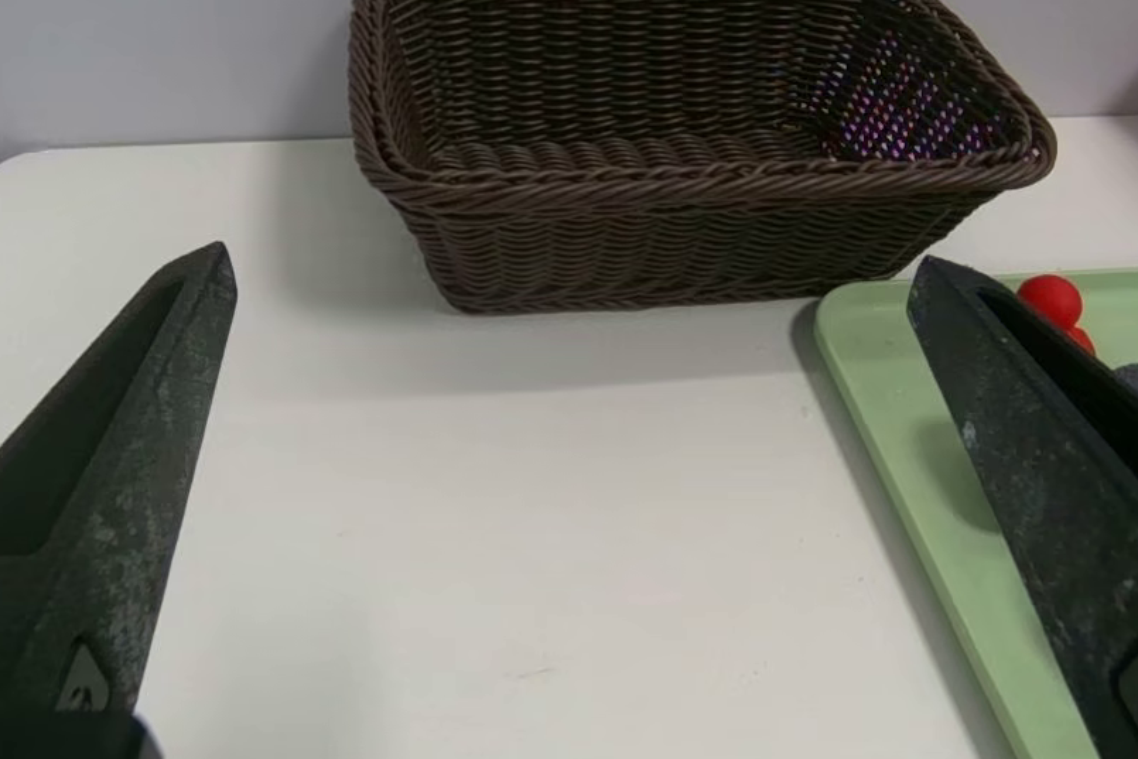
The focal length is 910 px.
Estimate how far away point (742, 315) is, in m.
0.441
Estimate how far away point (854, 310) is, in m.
0.436
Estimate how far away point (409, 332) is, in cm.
43.0
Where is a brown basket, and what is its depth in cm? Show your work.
Location: (669, 216)
Endpoints: (352, 142), (1043, 115)
Span in pixels = √((1043 - 352)² + (142 - 115)²) = 692 px
Real span ≈ 29.3 cm
Distance from the camera = focal length × real span / span in pixels = 910 × 29.3 / 692 = 38.5 cm
